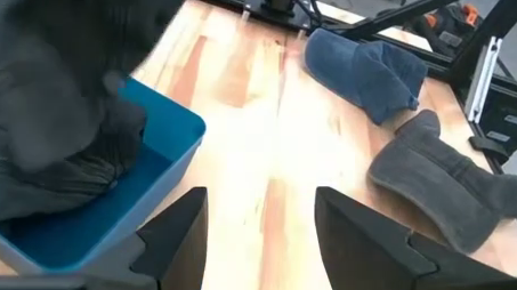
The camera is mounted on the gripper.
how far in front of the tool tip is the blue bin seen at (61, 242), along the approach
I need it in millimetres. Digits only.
158
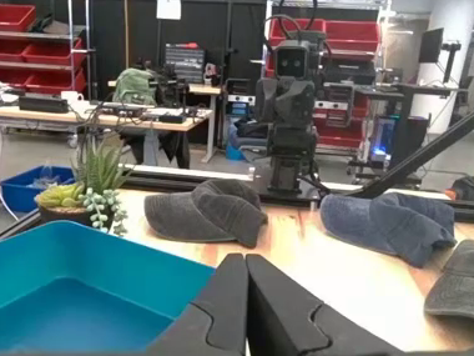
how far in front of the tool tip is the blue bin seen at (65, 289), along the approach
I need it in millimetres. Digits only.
297
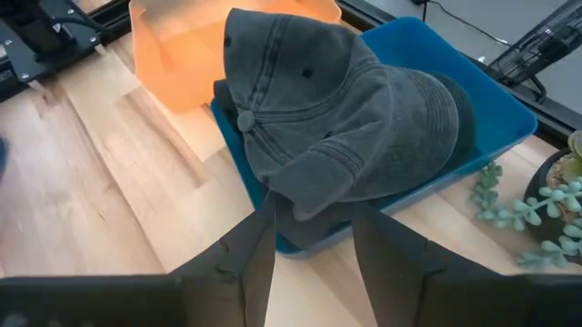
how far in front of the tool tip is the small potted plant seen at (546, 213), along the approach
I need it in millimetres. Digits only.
106
